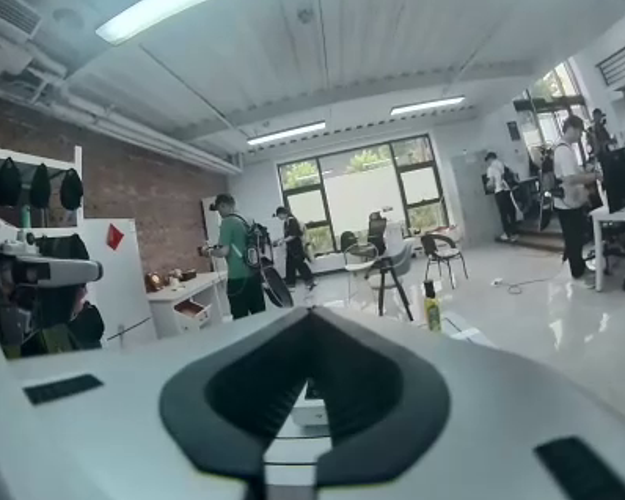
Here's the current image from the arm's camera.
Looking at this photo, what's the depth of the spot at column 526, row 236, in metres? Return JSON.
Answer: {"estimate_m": 3.235}
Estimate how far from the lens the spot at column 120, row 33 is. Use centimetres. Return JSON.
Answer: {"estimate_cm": 76.2}
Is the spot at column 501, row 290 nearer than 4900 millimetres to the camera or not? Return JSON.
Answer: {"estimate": true}
